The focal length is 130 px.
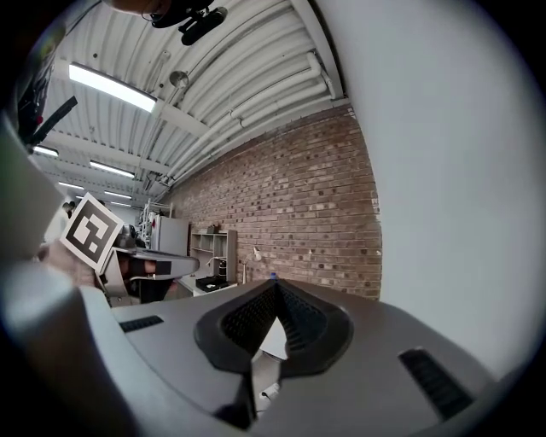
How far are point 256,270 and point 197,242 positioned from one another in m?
1.14

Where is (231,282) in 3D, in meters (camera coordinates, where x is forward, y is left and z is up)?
(1.277, 0.481, -0.698)

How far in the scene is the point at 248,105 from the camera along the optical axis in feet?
3.35

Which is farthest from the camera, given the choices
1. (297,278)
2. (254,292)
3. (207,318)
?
(297,278)

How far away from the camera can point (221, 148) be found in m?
1.70

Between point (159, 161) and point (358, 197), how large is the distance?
409.4cm

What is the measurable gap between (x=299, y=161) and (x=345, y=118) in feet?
2.09

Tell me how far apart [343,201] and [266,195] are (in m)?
0.73

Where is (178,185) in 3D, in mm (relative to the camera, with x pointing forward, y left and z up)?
(2991, 2656, 900)

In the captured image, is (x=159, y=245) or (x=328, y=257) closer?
(x=328, y=257)

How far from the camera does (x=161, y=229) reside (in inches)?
65.99

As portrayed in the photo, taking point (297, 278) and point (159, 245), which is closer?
point (297, 278)

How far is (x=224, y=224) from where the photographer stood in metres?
1.60

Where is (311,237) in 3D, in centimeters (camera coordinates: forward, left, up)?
(100.8, -28.6, -15.3)

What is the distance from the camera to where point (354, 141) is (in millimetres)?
903

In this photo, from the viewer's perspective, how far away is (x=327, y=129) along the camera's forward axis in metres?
1.04

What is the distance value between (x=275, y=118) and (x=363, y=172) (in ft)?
3.49

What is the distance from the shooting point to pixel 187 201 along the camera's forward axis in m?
2.43

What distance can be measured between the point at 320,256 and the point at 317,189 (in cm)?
54.5

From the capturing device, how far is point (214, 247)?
1.45 m

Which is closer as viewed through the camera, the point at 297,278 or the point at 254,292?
the point at 254,292

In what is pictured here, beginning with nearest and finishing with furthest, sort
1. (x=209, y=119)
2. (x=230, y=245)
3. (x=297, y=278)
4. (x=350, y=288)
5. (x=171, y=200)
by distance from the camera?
(x=350, y=288) → (x=297, y=278) → (x=230, y=245) → (x=209, y=119) → (x=171, y=200)

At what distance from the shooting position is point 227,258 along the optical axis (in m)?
1.30
